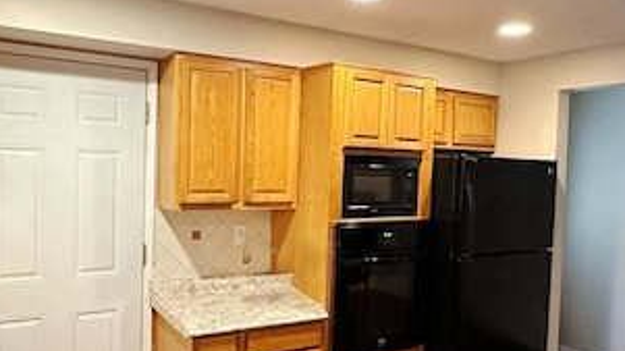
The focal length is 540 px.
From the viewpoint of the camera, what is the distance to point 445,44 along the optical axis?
11.2ft

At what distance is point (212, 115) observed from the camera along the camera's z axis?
9.18 ft

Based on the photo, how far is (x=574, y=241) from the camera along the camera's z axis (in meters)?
4.80

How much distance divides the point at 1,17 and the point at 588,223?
180 inches

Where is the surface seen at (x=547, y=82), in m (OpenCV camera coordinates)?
(1.55, -0.62, 3.58)

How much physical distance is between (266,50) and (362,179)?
0.88m

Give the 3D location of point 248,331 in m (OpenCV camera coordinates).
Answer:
(-0.31, 0.75, 2.57)

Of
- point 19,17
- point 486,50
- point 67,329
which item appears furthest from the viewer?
point 486,50

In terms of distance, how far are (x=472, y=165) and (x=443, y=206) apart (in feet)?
0.96

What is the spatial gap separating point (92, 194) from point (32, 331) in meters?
0.75

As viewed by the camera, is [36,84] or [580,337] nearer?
[36,84]

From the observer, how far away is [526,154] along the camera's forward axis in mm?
3694

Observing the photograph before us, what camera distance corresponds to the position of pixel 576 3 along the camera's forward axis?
8.09 ft

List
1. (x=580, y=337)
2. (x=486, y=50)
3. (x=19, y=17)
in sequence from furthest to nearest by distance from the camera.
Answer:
(x=580, y=337)
(x=486, y=50)
(x=19, y=17)

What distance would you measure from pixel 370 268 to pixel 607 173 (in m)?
2.78

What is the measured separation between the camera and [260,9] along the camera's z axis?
277cm

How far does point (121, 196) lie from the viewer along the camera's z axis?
114 inches

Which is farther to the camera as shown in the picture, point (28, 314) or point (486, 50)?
point (486, 50)

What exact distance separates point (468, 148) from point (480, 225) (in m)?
0.82

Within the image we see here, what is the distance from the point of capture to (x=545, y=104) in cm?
360

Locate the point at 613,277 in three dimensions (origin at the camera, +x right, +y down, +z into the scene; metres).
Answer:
(2.53, 0.86, 4.50)

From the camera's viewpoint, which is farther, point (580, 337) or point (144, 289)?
point (580, 337)

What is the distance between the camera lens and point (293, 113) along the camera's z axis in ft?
10.00
